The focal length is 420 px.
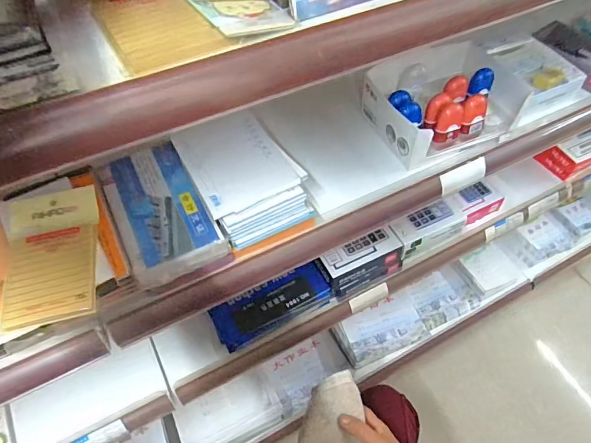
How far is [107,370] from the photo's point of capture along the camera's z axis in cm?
69.1

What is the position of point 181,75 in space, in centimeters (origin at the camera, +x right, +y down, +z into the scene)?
(-7.7, -9.8, 30.7)

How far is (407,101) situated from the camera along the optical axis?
1.906 feet

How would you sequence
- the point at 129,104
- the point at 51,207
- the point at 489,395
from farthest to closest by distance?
the point at 489,395 → the point at 51,207 → the point at 129,104

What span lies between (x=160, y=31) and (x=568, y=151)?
0.846 metres

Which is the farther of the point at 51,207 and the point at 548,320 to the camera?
the point at 548,320

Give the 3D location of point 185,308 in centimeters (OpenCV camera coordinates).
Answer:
(-12.8, 10.6, 50.0)

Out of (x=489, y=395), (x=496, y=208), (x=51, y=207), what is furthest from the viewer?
(x=489, y=395)

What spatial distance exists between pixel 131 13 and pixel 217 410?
2.334 ft

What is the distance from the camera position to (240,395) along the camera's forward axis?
2.717 feet

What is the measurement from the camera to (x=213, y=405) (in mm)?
815

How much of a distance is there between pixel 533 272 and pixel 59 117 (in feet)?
3.781

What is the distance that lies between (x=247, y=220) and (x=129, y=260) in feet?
0.411

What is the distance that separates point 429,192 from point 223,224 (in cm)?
29.8

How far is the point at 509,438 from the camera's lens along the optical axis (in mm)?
995

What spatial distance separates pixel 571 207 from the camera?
1.136 meters

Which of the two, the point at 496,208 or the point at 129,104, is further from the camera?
the point at 496,208

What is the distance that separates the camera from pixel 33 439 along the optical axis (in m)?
0.620

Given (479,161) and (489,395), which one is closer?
(479,161)

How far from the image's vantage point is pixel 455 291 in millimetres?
1041

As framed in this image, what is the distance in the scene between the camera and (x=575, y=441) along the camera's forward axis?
968 mm

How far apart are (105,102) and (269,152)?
231mm

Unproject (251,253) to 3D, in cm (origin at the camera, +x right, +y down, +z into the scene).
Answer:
(-5.0, 4.0, 50.3)
